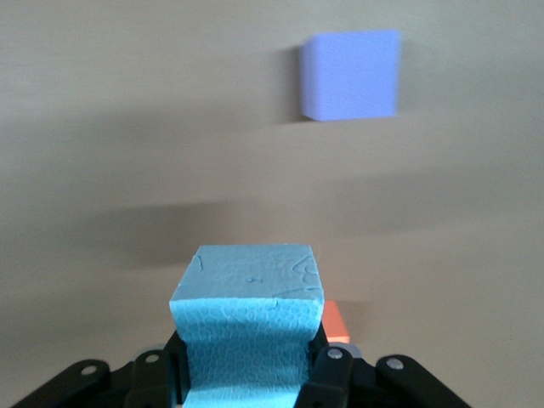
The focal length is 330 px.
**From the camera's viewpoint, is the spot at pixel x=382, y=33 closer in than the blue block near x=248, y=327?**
No.

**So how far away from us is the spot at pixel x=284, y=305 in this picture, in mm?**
Approximately 124 millimetres.

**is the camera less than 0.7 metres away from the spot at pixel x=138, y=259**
Yes.

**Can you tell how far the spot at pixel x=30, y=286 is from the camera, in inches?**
Approximately 13.3 inches.

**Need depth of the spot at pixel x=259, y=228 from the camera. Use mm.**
Approximately 336 millimetres.

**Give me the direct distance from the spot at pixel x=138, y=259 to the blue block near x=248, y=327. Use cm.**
Approximately 24.7 centimetres.

